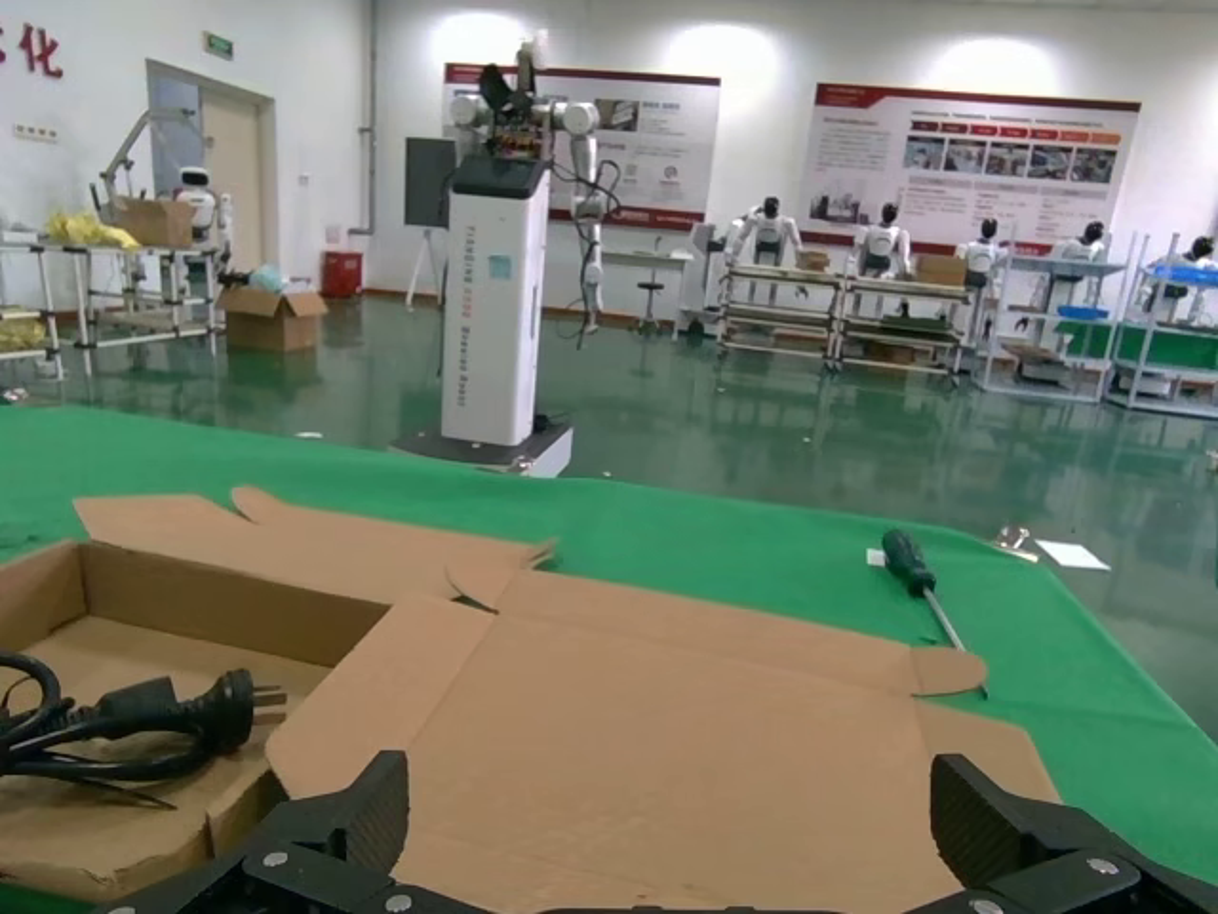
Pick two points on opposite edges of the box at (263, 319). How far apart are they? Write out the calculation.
Actual size ~ 61.2 cm
Edges: (228, 317), (319, 323)
Size in pixels = sqrt((319 - 228)**2 + (323 - 317)**2) = 91 px
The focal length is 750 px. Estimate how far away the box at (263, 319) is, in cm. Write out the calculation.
Distance from the camera = focal length * actual size / size in pixels = 750 * 61.2 / 91 = 504.4 cm
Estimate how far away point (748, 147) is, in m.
6.432
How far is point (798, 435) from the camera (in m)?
4.172
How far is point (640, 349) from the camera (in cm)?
606.3
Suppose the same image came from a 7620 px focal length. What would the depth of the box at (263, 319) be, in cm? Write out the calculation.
Distance from the camera = focal length * actual size / size in pixels = 7620 * 61.2 / 91 = 5124.7 cm
